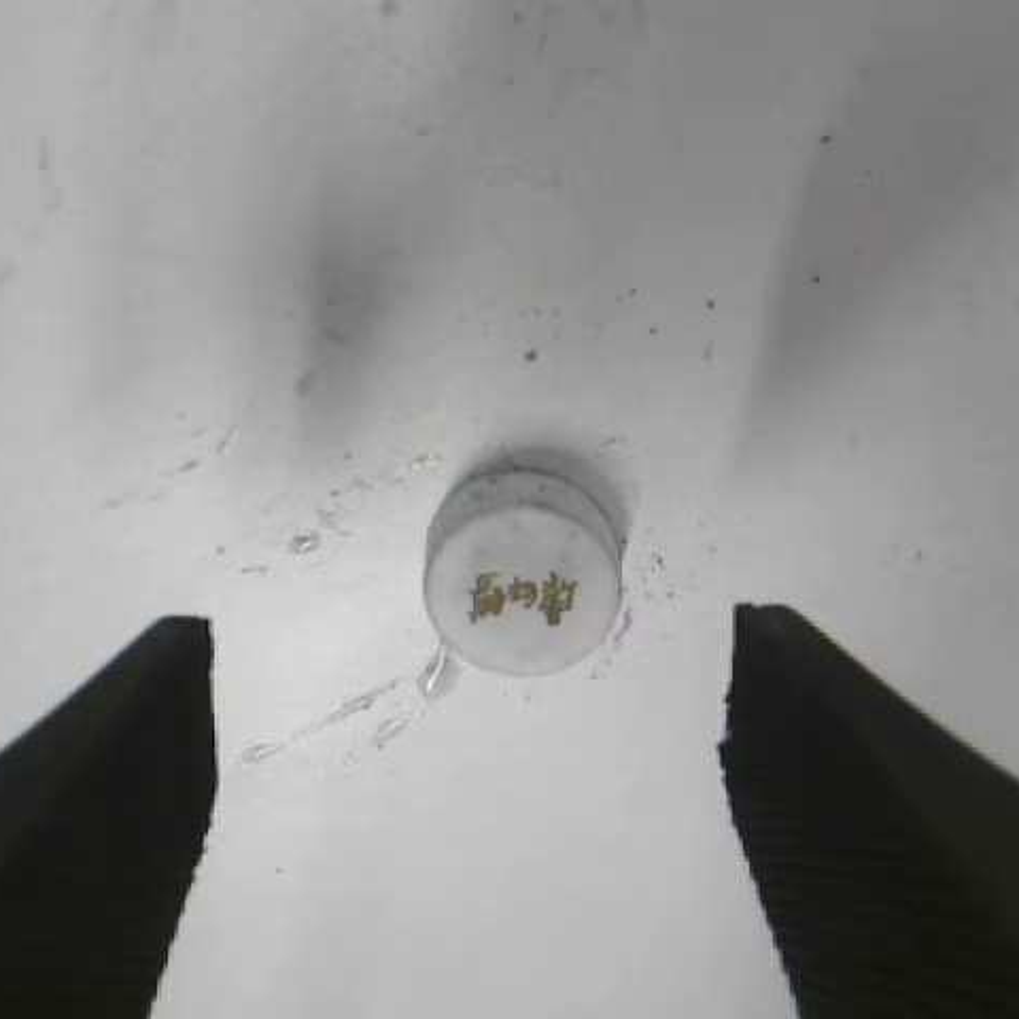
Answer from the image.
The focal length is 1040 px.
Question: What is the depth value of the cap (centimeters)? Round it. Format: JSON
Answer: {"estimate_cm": 15}

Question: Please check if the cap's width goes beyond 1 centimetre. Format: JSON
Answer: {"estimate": true}

